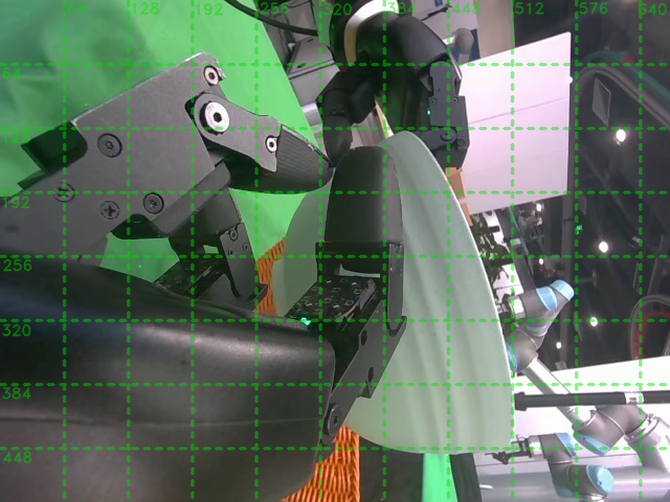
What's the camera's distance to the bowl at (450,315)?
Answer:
17.4 centimetres
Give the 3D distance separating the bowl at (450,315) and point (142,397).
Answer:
13.6 centimetres
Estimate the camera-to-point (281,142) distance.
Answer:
13.5 centimetres
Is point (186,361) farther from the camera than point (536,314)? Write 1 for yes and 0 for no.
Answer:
0
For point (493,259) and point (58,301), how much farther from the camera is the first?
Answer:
442.1 centimetres
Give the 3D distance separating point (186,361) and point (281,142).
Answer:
8.6 centimetres
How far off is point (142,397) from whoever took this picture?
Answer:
6.3 centimetres
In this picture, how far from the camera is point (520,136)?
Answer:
242.7 centimetres
